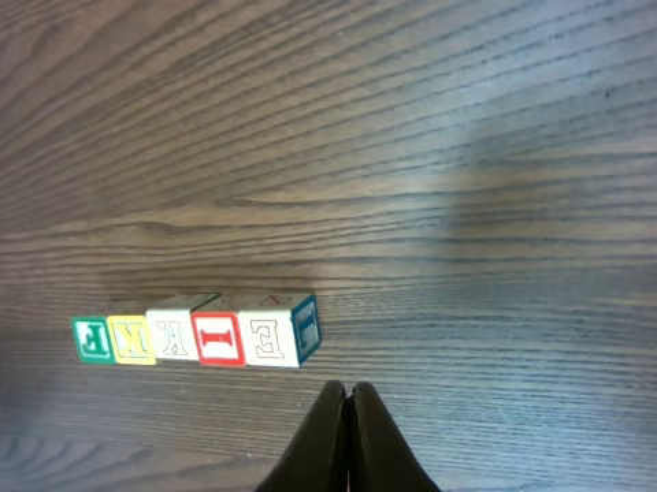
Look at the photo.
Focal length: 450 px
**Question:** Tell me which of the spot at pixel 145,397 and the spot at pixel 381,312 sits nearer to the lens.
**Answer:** The spot at pixel 381,312 is the nearer one.

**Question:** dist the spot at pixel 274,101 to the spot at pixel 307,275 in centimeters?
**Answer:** Around 9.2cm.

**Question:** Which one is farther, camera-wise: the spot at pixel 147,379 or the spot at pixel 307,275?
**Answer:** The spot at pixel 147,379 is the more distant one.

